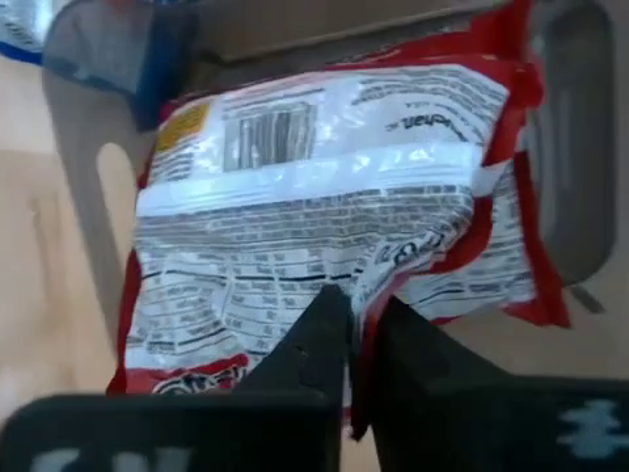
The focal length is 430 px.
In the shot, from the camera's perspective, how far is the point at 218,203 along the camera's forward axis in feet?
0.39

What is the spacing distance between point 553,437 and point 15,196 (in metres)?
0.27

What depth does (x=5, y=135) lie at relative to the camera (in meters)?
0.22

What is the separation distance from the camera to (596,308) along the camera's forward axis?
184 millimetres

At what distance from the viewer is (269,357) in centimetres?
6.8

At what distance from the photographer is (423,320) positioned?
8.3 centimetres

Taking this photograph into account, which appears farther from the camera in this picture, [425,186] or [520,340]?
[520,340]

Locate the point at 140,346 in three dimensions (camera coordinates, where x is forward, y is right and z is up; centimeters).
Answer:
(13.4, -5.6, -3.5)

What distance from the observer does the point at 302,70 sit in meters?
0.19

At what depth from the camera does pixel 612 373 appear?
7.39 inches

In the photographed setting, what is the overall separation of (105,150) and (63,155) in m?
0.03

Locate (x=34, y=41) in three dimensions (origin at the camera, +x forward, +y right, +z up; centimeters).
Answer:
(17.0, -11.5, 8.0)

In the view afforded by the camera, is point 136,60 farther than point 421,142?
Yes

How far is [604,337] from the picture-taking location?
0.609 feet

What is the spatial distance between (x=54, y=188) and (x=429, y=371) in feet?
0.74

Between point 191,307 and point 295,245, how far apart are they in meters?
0.04

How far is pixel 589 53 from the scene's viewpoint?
0.543 feet

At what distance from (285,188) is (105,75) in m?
0.11

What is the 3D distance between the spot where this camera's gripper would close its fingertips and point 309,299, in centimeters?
1.0

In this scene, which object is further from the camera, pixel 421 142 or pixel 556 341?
pixel 556 341

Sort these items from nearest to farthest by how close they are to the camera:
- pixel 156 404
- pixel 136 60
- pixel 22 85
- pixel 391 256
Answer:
1. pixel 156 404
2. pixel 391 256
3. pixel 136 60
4. pixel 22 85

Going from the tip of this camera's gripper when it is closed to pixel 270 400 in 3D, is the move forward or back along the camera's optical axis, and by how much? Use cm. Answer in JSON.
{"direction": "back", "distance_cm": 7.4}

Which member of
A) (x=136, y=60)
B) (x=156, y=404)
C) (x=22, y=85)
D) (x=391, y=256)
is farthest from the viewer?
(x=22, y=85)

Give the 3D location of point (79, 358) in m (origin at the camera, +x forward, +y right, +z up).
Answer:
(0.237, -0.134, -0.070)

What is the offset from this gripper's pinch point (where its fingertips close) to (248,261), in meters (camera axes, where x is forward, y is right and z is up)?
(0.011, -0.027, 0.012)

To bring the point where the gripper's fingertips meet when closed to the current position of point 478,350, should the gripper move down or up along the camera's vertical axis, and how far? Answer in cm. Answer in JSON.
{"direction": "down", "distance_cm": 3.4}

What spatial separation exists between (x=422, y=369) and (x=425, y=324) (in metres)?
0.02
